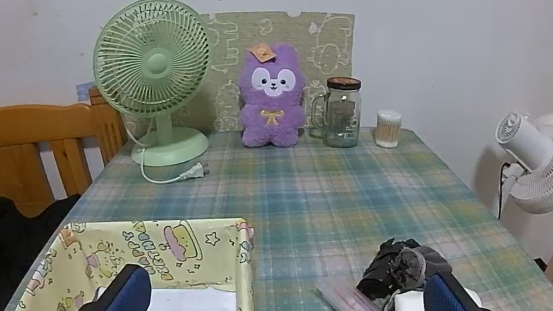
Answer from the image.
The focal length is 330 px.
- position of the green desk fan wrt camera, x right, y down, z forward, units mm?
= [-222, -196, 493]
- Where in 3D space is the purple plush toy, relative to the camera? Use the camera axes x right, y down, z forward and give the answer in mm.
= [-29, -177, 664]
